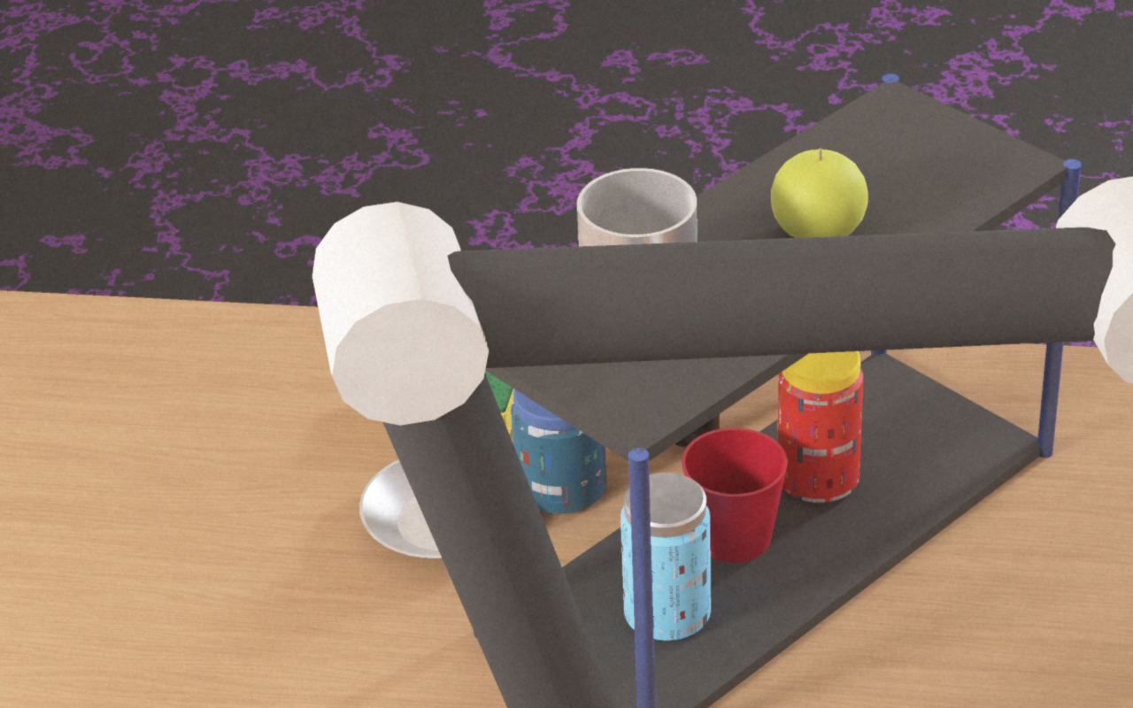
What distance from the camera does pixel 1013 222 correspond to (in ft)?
12.97

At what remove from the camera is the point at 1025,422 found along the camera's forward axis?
93.45 inches

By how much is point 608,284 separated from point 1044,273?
0.27 meters

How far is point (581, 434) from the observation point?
2244 millimetres

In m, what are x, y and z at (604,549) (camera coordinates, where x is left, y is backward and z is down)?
(-0.033, -2.244, 0.169)

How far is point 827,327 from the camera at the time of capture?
1591mm

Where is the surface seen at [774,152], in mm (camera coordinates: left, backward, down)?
(-175, -2176, -169)

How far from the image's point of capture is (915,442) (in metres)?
2.34

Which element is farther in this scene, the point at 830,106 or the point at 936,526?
the point at 830,106

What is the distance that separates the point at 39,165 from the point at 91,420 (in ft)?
6.03

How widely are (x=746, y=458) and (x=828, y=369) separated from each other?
0.11 m

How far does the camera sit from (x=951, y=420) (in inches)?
92.90

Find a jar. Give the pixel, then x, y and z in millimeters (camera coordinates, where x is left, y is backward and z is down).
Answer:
(821,425), at (-219, -2216, 61)

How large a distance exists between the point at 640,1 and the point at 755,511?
2455 millimetres

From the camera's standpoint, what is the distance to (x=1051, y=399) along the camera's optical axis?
2291mm

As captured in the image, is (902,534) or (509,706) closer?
(509,706)

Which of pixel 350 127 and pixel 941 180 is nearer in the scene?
pixel 941 180

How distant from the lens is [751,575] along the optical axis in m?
2.21
